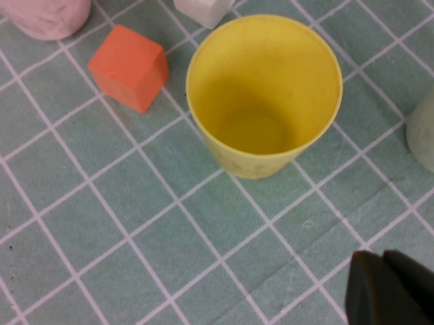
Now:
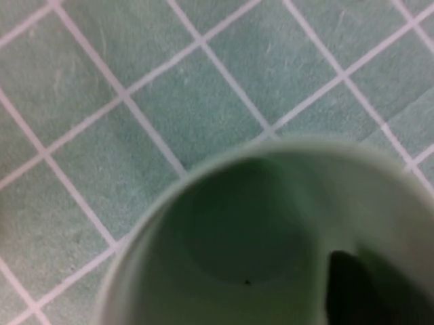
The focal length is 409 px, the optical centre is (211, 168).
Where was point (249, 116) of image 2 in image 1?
[428, 78]
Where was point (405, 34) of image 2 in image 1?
out of view
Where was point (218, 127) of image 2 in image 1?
[410, 84]
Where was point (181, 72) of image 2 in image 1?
[381, 56]
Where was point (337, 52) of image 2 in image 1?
out of view
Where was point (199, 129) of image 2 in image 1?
[398, 86]
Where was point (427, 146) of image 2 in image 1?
out of view
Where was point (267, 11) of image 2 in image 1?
[429, 23]
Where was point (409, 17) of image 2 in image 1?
out of view
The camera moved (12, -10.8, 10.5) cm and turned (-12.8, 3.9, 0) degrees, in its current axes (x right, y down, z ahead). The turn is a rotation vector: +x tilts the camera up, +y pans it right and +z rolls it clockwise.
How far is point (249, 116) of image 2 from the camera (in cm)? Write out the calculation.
Same point in image 1: (428, 78)
Lens distortion: small
With the camera's turn undone = (428, 78) rotated by (12.8, -3.9, 0) degrees = (409, -19)
Shift in x = 409 - 249 = 160 px
Pixels from centre = 409 - 211 = 198 px
Depth = (focal length * move right - pixels from centre * move ahead) / shift = (409 * 12 - 198 * 10.5) / 160 = (4908 - 2079) / 160 = 2829 / 160 = 17.7 cm
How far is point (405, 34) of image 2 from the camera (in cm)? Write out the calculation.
Same point in image 1: out of view, so can't triangulate
Depth: about 18.8 cm
